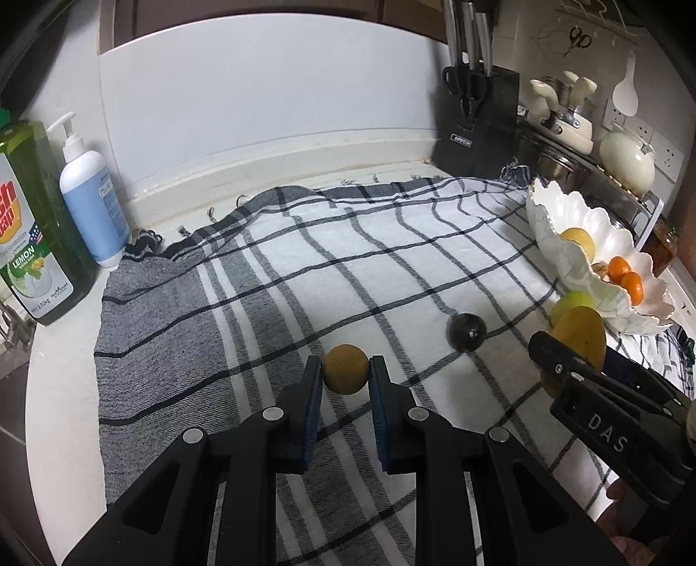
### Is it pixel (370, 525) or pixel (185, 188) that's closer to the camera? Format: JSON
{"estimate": "pixel (370, 525)"}

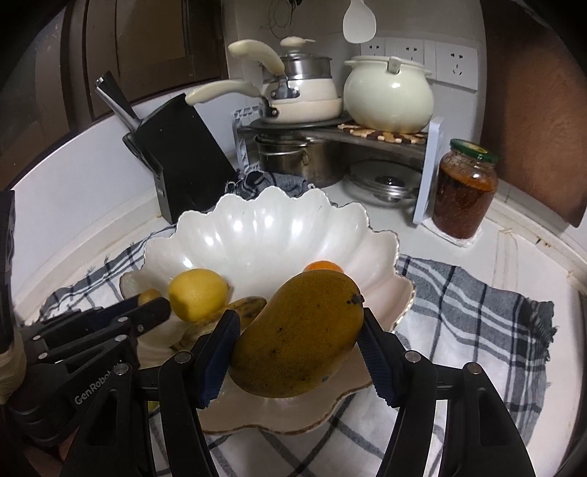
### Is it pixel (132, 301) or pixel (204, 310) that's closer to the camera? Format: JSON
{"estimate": "pixel (132, 301)"}

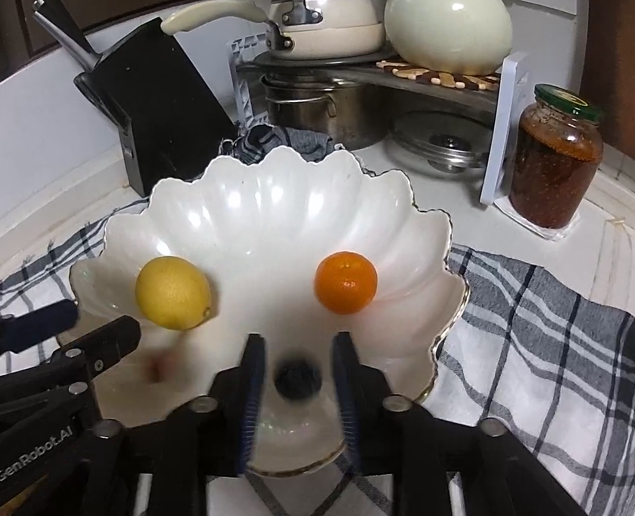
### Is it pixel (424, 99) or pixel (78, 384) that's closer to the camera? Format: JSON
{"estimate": "pixel (78, 384)"}

